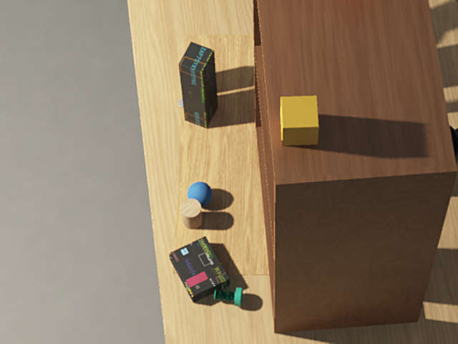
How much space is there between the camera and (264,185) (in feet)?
7.48

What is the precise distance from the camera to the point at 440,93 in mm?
1761

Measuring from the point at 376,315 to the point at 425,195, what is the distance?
419 millimetres

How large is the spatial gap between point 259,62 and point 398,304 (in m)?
0.44

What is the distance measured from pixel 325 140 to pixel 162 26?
793mm

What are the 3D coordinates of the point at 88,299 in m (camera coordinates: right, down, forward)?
(-0.314, 0.284, 2.989)

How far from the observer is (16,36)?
3.32 metres

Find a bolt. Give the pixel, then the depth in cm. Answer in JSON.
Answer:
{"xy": [230, 296], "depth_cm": 217.7}

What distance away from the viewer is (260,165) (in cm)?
230.0

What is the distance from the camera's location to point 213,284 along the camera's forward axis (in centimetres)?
218.0

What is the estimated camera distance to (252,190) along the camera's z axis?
2288mm

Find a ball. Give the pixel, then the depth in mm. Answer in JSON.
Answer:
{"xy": [200, 193], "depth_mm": 2242}

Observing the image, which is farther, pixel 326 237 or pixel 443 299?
pixel 443 299

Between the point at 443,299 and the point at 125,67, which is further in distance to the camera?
the point at 125,67

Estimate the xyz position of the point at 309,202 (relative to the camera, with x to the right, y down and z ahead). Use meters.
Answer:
(0.106, 0.040, 1.756)

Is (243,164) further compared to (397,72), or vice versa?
(243,164)

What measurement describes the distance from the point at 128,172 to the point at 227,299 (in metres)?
1.00

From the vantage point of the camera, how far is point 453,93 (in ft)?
7.77

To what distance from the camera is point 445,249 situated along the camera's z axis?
7.308 feet
